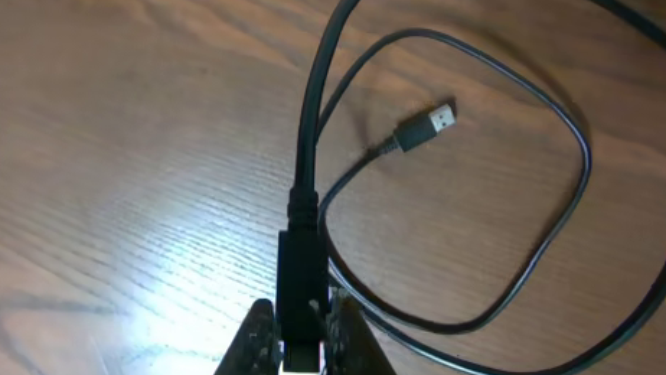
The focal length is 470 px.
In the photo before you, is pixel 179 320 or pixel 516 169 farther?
pixel 179 320

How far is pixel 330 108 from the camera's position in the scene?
10.72 inches

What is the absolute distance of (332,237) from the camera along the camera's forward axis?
28.1 cm

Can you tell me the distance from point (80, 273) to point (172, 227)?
0.072 m

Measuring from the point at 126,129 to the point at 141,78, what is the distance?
0.033 metres

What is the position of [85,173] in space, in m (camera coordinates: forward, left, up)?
(0.287, 0.159, 0.009)

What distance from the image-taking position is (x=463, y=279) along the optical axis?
27.9 cm

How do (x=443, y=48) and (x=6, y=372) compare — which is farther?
(x=6, y=372)

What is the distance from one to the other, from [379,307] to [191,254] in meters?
0.120

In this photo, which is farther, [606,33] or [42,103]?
[42,103]

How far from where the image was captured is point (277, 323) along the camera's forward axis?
8.8 cm

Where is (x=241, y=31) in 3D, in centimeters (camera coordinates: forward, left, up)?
(27.2, 5.5, 9.3)

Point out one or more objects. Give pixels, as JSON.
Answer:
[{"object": "thick black cable", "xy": [640, 22]}, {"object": "thinner black cable", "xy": [567, 211]}]

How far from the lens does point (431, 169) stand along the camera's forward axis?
0.274 meters

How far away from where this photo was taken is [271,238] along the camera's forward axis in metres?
0.284

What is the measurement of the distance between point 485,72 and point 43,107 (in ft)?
0.890

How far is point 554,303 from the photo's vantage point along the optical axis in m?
0.278

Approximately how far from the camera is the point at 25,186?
29.0 centimetres
